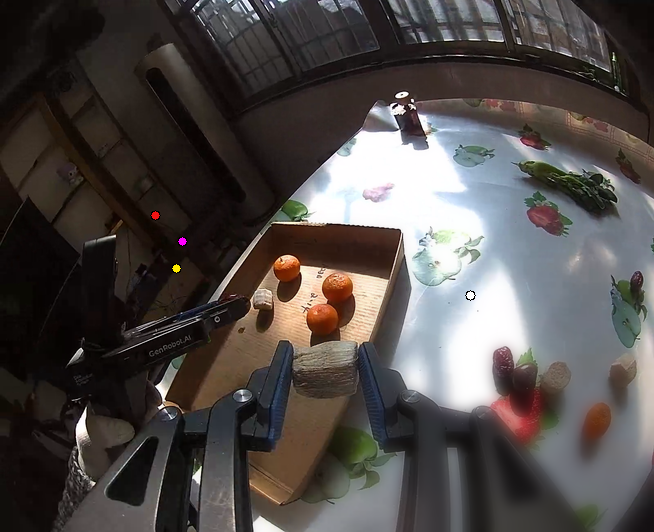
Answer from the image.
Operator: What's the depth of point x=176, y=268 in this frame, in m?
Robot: 1.50
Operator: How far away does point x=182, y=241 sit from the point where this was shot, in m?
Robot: 1.39
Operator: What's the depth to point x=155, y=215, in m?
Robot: 1.55
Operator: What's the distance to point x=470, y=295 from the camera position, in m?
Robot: 0.23
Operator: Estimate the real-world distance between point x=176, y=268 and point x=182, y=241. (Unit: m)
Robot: 0.23
